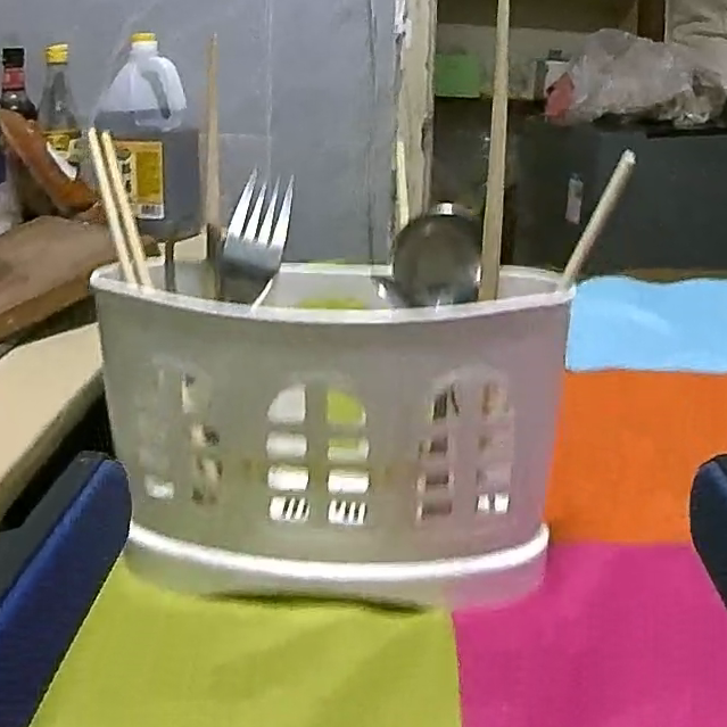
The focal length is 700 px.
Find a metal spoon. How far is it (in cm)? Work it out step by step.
Location: (435, 258)
Edge pixels: (391, 257), (480, 257)
Apparent size = 480 - 391 = 89 px
Physical size ~ 3.6 cm
Distance = focal length * physical size / apparent size = 700 * 3.6 / 89 = 28.3 cm
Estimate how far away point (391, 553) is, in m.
0.252
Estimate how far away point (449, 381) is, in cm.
23.9
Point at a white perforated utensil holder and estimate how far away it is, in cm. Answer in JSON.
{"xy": [335, 435], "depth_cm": 24.0}
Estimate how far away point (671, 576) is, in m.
0.274
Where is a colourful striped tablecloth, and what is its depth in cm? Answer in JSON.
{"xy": [675, 481], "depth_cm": 34.7}
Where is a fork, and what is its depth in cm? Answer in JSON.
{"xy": [255, 224], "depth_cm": 30.7}
